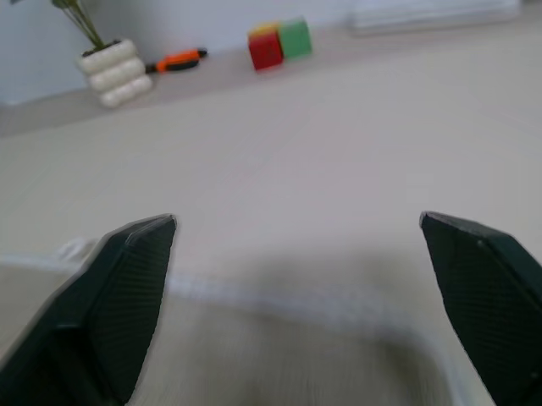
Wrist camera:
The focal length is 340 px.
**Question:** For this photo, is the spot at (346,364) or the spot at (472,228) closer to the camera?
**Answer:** spot at (472,228)

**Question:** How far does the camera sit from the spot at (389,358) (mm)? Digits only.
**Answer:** 128

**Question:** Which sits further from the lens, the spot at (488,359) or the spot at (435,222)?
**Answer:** spot at (435,222)

